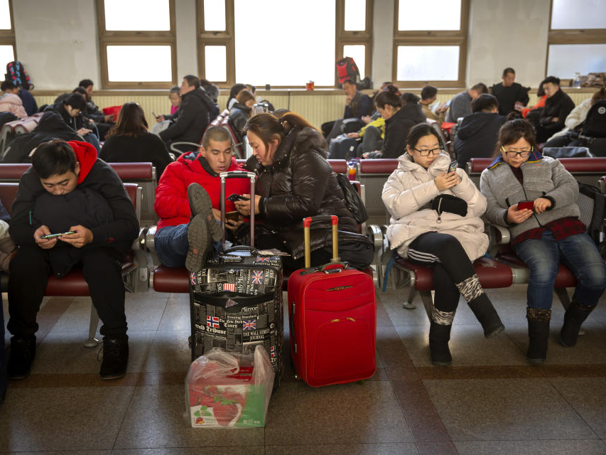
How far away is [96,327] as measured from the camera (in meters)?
2.77

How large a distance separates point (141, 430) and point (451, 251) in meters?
1.45

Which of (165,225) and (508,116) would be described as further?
(508,116)

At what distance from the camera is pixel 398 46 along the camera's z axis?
9.75m

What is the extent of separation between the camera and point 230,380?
206 cm

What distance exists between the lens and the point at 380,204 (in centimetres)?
398

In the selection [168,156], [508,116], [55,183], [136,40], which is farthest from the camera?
[136,40]

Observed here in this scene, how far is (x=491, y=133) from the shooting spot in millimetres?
4722

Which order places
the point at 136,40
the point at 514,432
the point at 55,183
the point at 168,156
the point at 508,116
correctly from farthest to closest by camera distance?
the point at 136,40, the point at 508,116, the point at 168,156, the point at 55,183, the point at 514,432

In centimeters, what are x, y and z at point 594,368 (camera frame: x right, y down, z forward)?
(130, 63, 253)

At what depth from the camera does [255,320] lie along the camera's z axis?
7.20ft

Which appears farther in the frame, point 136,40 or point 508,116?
point 136,40

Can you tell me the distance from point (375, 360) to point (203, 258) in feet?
2.78

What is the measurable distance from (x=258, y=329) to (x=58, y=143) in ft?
4.02

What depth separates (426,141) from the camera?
108 inches

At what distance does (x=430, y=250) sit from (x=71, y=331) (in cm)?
187

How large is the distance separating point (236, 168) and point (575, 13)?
29.3 ft

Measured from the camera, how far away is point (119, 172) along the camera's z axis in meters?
3.45

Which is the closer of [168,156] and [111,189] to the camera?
[111,189]

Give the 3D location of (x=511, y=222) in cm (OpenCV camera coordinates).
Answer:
(102, -2, 276)

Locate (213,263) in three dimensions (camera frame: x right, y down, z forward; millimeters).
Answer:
(-360, 144, 2265)

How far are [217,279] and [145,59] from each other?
8.45m

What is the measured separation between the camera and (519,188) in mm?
2869
